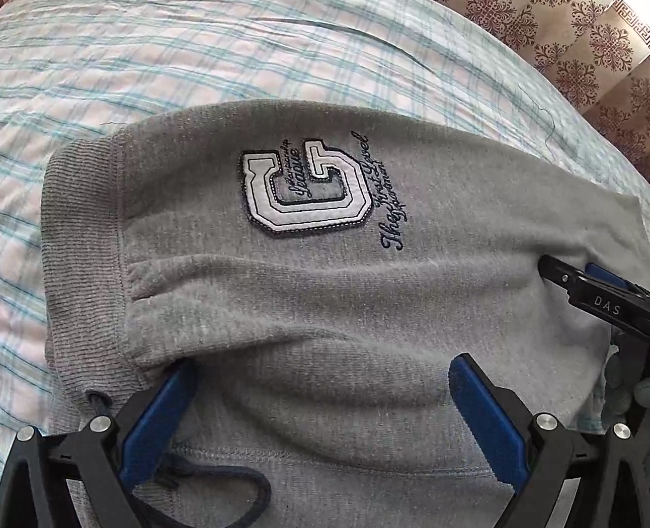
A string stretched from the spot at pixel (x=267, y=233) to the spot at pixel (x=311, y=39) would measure 20.0 cm.
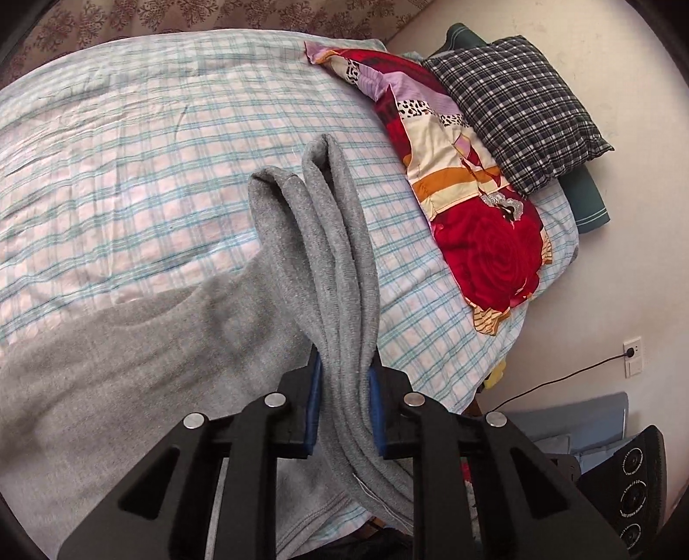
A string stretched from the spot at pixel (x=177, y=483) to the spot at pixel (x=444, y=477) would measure 6.4 cm.
